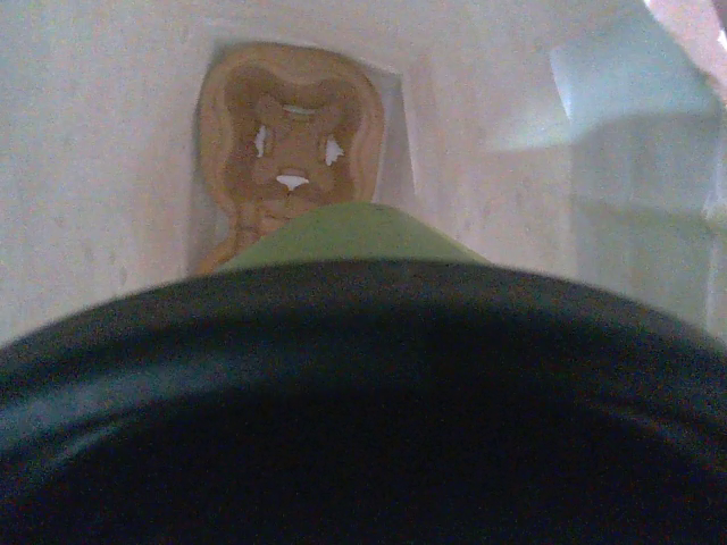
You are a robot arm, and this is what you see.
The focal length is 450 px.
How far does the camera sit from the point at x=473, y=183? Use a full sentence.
The point at x=473, y=183 sits 328 millimeters from the camera.
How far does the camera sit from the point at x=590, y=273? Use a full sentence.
The point at x=590, y=273 sits 353 millimeters from the camera.
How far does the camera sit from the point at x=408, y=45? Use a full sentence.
The point at x=408, y=45 sits 304 millimeters from the camera.
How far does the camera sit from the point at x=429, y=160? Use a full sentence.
The point at x=429, y=160 sits 322 millimeters from the camera.
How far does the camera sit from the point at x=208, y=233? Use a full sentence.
The point at x=208, y=233 sits 314 millimeters from the camera.
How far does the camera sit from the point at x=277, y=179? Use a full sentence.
The point at x=277, y=179 sits 297 millimeters from the camera.
